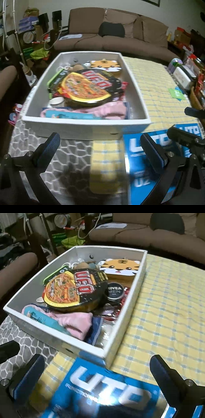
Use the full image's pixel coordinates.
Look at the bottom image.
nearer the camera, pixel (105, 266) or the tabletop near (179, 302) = tabletop near (179, 302)
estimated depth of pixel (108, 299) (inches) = 12.8
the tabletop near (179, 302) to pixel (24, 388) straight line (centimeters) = 41.6
